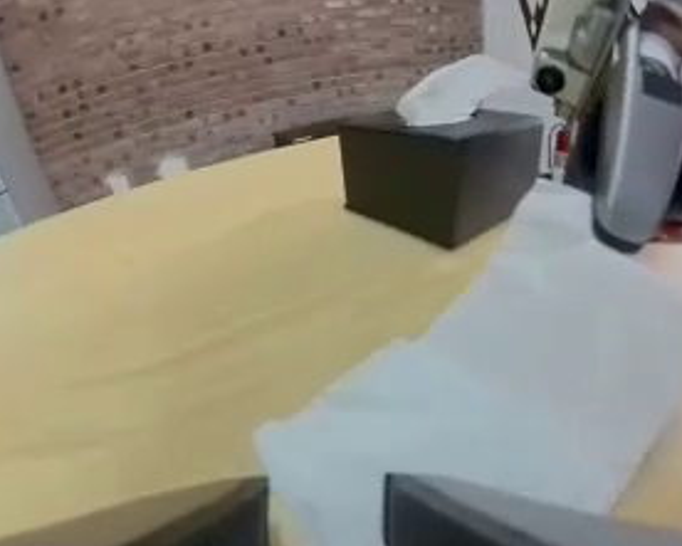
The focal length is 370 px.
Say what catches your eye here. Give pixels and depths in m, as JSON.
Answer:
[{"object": "tissue box", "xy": [441, 174], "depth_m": 0.215}]

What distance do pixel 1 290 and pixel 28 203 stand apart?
4.423 feet

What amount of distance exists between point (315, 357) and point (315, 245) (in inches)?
4.31

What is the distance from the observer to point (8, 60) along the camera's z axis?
3.971 feet

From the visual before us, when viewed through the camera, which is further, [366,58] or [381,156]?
[366,58]

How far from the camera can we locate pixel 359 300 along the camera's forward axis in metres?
0.20

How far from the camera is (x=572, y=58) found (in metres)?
0.17

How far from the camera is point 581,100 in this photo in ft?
0.61

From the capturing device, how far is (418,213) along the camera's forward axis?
0.24 metres

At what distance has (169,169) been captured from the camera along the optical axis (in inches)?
70.04

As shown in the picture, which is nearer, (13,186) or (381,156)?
(381,156)

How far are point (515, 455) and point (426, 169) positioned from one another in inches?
6.55

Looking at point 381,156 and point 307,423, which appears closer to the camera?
point 307,423

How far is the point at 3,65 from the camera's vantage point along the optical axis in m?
1.19

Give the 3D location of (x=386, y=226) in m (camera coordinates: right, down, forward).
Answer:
(0.034, -0.035, 0.276)

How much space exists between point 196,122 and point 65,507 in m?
1.93

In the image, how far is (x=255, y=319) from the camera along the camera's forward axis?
197 millimetres

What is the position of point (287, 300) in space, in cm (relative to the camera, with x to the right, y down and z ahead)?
(-3.0, 1.5, 21.0)
